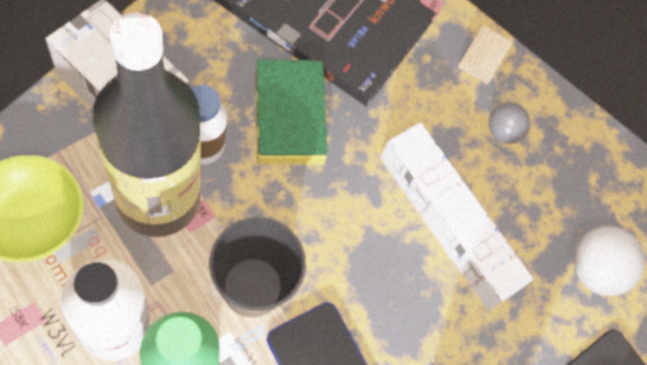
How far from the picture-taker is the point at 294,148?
827 mm

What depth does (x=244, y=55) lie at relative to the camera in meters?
0.887

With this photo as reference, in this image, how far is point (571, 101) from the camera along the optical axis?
3.013ft

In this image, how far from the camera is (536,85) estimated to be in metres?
0.919

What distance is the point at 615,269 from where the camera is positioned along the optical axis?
790 mm

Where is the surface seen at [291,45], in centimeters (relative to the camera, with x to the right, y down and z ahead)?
(-3.2, -13.8, 87.8)

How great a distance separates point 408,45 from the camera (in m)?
0.895

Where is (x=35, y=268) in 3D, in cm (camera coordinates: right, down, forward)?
(-25.0, 7.4, 78.6)

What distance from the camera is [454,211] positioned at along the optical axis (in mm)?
809

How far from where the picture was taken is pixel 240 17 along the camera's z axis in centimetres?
89.7

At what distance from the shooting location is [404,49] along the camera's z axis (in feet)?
2.927

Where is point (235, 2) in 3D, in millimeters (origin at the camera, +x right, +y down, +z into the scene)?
(-88, -182, 886)
